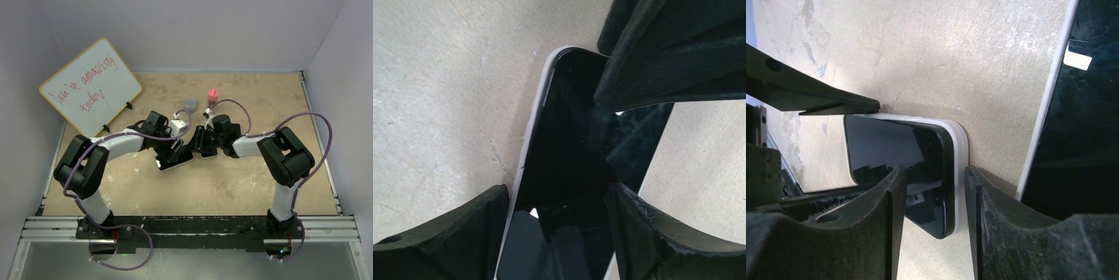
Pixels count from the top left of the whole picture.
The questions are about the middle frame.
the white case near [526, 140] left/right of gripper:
Left.
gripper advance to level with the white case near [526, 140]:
0.8 inches.
